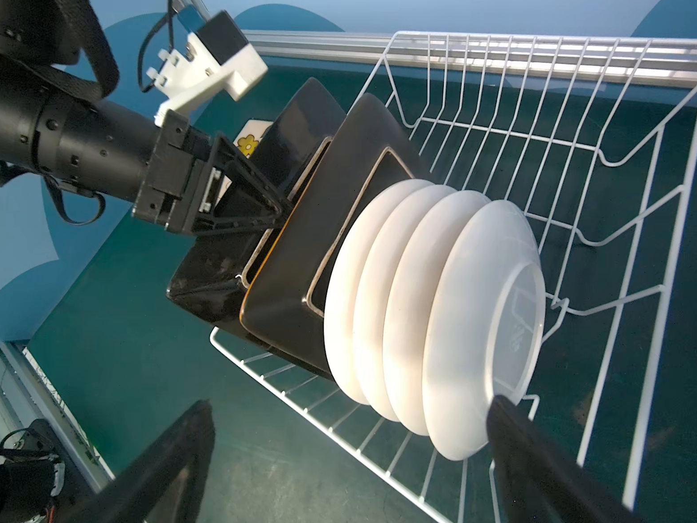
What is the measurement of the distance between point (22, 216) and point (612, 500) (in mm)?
811

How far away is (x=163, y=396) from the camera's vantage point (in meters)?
0.439

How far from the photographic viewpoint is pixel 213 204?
0.653 feet

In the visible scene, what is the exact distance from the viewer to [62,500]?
0.410 metres

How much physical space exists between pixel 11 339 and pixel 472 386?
2.753 ft

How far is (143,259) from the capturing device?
55.4cm

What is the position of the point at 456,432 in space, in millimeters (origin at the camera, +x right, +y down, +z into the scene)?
(75, 109, 216)

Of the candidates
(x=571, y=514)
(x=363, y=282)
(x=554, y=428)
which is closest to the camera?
(x=571, y=514)

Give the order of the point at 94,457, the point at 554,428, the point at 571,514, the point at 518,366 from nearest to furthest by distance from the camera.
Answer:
the point at 571,514, the point at 518,366, the point at 554,428, the point at 94,457

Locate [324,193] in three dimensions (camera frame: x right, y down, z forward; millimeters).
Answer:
(-17, -48, 219)

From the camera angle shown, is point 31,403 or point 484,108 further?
point 31,403

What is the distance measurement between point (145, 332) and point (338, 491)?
1.239ft

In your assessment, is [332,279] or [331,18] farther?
[331,18]

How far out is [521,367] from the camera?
25.2 cm

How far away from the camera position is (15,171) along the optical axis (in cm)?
19.0

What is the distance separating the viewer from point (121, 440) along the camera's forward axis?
434mm

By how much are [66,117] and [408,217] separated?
221mm

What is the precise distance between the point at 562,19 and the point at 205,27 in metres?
0.430

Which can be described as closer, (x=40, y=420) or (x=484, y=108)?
(x=484, y=108)

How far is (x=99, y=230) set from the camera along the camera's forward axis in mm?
624

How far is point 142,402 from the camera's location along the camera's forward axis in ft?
1.462

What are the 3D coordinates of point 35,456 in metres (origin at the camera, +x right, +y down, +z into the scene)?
(-0.420, 0.244, 0.414)

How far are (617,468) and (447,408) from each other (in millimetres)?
204
